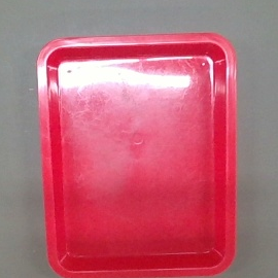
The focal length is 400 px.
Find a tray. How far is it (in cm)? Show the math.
Position in the image: (137, 154)
Endpoints: (135, 36), (143, 277)
Apparent span = sqrt((143 - 135)^2 + (277 - 36)^2) = 241 px
Real span: about 32.8 cm
Depth = focal length * real span / apparent span = 400 * 32.8 / 241 = 54.4 cm
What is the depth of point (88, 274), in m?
0.558
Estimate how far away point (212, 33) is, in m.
0.521
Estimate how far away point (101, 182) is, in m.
0.572
